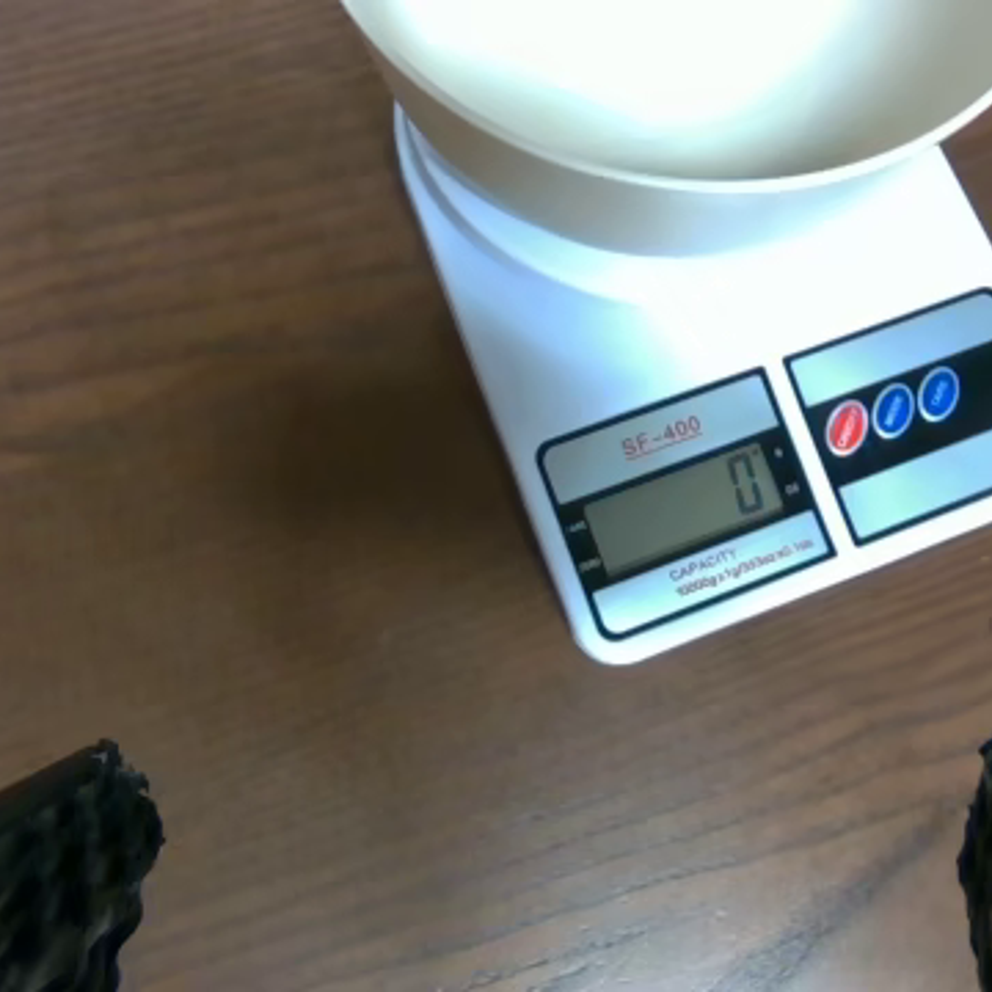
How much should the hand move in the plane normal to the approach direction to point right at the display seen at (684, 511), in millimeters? It's 32 millimeters to the right and 36 millimeters down in the gripper's frame.
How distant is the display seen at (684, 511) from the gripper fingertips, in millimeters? The gap is 150 millimeters.
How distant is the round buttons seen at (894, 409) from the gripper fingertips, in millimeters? The gap is 187 millimeters.
